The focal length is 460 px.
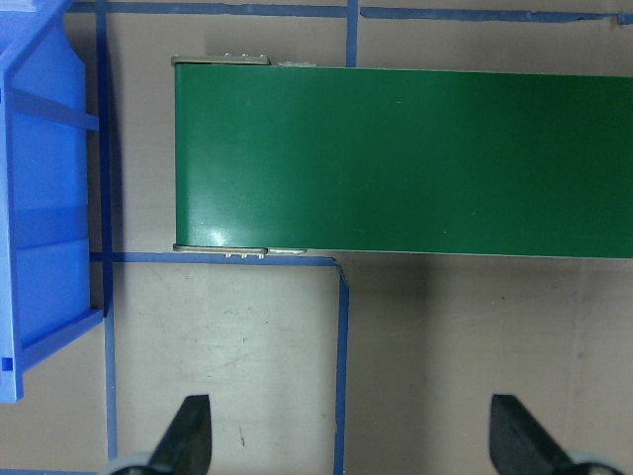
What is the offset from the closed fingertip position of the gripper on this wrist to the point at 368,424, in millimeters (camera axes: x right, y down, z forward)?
(39, 137, 322)

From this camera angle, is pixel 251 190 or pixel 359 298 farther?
pixel 359 298

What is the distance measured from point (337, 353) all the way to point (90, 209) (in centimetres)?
28.9

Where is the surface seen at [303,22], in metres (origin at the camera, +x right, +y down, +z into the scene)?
(-0.015, -0.206, 0.436)

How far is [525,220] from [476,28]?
0.193 meters

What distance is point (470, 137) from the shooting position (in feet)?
1.250

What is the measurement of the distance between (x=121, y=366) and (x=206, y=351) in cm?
9.0

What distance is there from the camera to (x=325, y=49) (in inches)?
17.28

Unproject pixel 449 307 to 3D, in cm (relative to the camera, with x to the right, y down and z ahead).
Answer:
(13.3, 6.9, 46.8)

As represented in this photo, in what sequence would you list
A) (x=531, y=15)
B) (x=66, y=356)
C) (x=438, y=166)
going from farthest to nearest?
(x=66, y=356) > (x=531, y=15) > (x=438, y=166)

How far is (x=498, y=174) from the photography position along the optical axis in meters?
0.384

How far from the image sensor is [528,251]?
39.0cm

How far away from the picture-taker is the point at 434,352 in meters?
0.474

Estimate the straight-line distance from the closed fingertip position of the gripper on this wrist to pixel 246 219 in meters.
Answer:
0.252

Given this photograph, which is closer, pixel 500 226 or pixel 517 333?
pixel 500 226

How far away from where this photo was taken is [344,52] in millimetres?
439

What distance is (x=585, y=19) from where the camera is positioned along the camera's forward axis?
436 millimetres

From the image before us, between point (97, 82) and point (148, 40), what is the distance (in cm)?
6.5

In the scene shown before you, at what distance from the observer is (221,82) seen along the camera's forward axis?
0.376 metres

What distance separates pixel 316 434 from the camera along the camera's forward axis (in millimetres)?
484

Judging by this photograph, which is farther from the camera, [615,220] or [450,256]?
[450,256]

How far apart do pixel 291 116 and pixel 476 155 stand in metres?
0.157

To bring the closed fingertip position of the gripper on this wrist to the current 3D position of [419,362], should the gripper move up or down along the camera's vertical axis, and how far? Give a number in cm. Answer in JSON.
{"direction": "down", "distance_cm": 7.0}

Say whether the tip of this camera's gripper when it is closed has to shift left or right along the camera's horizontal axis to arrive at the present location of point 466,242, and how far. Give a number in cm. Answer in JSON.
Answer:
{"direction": "right", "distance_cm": 11.3}

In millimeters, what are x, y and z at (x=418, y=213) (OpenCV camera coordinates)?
(84, -22, 388)

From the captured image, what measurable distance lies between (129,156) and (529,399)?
18.81 inches

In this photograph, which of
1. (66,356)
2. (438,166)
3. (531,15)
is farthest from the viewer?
(66,356)
